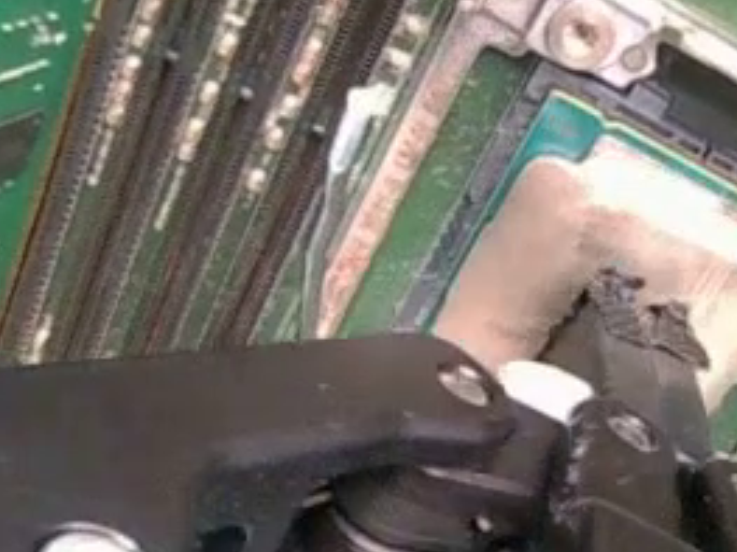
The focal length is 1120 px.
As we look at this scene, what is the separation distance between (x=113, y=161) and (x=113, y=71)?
0.013 meters

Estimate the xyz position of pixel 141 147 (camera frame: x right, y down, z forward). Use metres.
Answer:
(-0.030, -0.017, 0.160)

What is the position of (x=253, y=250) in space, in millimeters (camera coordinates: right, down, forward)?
(-16, -3, 166)

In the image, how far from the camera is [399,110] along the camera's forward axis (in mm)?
154

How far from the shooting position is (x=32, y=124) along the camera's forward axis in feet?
0.487

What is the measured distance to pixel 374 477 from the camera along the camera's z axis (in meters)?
0.105

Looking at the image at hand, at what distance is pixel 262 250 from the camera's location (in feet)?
0.546

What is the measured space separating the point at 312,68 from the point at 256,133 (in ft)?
0.040

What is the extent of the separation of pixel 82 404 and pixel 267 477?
0.051ft

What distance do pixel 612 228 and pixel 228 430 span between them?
0.253 feet

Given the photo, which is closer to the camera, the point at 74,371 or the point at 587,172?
the point at 74,371

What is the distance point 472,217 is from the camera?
158mm

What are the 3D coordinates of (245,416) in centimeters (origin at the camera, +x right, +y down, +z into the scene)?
(-1.0, 1.1, 9.2)

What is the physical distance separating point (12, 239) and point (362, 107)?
5.2 cm

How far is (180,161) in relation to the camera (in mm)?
161

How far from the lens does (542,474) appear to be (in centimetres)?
11.1

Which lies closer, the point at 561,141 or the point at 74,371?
the point at 74,371

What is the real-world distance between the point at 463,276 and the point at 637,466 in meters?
0.054

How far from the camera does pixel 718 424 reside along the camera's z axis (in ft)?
0.555

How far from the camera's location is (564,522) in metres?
0.095
